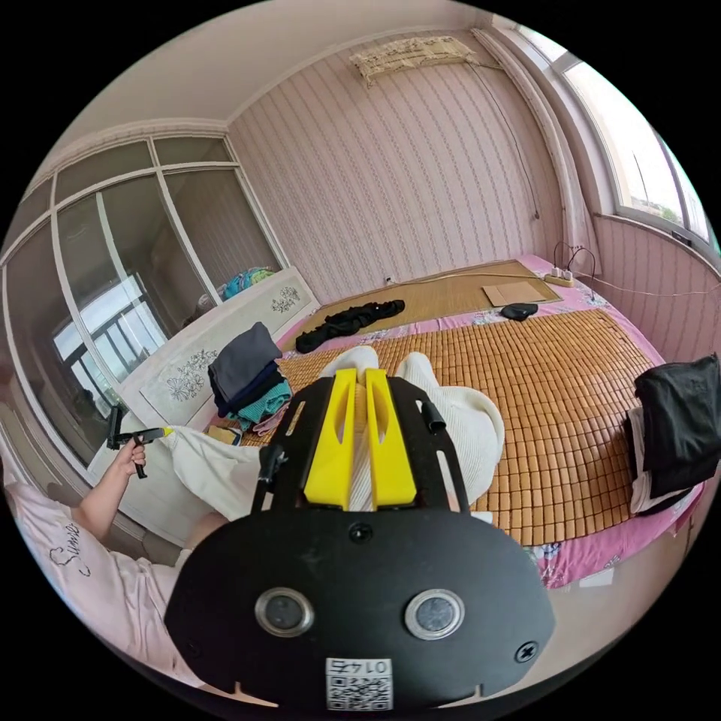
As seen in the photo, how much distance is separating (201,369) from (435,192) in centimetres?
216.0

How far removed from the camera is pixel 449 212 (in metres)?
1.36

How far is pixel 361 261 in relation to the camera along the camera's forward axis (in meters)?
1.87

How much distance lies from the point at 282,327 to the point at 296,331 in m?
0.15

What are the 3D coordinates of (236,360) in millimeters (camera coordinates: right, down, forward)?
(-526, -30, 786)

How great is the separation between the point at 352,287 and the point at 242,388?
5.354 feet

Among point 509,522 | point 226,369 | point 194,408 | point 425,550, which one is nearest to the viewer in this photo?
point 425,550

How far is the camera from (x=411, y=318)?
3.824 ft

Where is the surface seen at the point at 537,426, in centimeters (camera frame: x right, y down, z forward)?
(44.5, 14.7, 41.3)

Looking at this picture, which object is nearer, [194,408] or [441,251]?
[194,408]

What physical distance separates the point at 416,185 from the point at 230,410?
1988mm

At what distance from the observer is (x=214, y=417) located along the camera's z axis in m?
1.11

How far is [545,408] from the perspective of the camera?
17.16 inches

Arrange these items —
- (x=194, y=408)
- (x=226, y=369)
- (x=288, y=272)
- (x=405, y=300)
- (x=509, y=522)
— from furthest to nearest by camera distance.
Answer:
(x=288, y=272)
(x=405, y=300)
(x=194, y=408)
(x=226, y=369)
(x=509, y=522)

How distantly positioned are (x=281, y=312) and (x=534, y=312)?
1845 millimetres

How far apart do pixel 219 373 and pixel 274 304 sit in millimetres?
1129

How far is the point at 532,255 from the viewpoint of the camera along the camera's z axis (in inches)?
49.51

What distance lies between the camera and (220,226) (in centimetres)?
180.0

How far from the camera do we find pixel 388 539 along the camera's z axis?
43 mm

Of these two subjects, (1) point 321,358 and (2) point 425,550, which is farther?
(1) point 321,358

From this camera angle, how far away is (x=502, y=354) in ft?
2.17

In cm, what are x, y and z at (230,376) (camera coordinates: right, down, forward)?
(-53.5, 3.4, 76.0)

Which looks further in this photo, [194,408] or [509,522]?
[194,408]
